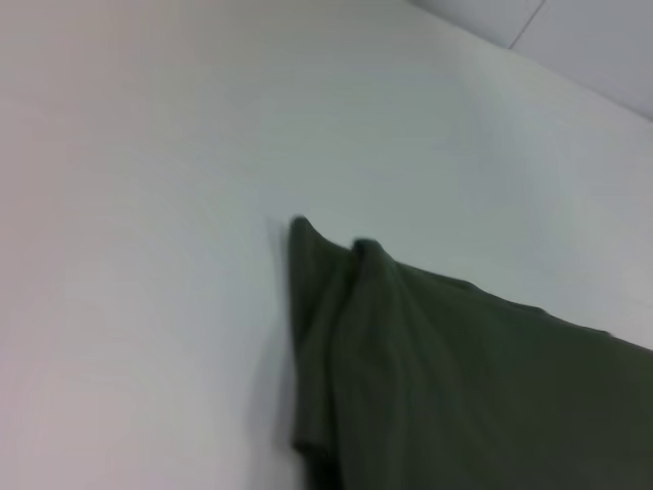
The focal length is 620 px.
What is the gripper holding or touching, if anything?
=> Nothing; no gripper is visible
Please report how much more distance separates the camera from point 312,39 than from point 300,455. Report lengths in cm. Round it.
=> About 37 cm.
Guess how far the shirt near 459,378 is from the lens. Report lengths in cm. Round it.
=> About 36 cm.
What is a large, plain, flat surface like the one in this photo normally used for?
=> Putting things on
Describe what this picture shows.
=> A dark green piece of folded fabric lies on a plain, pale surface, with a light grey area and a thin dark line in the top right corner.
